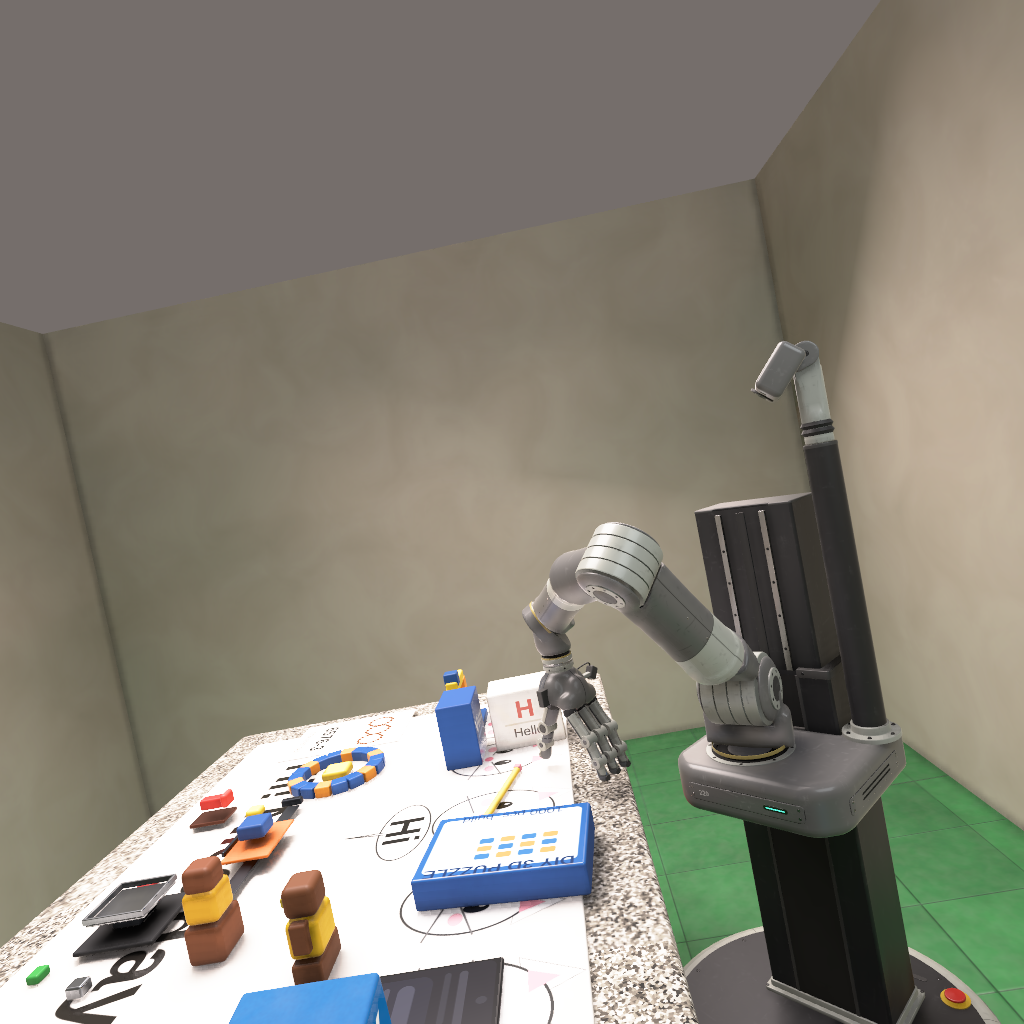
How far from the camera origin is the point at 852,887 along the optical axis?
3.953 ft

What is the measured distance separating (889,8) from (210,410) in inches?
120.45

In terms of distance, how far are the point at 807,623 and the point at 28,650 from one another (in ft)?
10.223

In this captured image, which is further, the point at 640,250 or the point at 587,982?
the point at 640,250

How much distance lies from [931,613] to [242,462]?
3000 millimetres

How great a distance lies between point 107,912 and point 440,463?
242.6 centimetres

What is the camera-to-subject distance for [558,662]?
1.316m

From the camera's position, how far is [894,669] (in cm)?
275.5

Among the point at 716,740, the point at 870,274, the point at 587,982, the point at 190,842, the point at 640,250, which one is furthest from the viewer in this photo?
the point at 640,250

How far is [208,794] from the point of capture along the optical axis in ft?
5.412

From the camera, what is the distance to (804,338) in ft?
9.834

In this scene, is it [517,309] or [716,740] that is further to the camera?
[517,309]

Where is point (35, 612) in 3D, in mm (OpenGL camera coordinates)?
(-2072, -437, -3008)

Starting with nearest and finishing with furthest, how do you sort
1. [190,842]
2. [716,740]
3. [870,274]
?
[716,740]
[190,842]
[870,274]

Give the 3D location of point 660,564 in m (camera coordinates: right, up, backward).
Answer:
(0.209, -0.074, -0.975)

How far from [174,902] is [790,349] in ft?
4.342

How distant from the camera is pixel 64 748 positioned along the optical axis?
3.021 m

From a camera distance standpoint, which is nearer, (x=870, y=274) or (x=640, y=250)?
(x=870, y=274)

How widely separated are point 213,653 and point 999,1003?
3.220m

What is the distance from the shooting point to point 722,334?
3248mm

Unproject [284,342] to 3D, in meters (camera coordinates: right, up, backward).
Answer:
(-1.100, 0.820, -3.346)

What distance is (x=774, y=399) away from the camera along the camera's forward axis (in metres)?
1.121

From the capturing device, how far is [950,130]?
181.7 cm
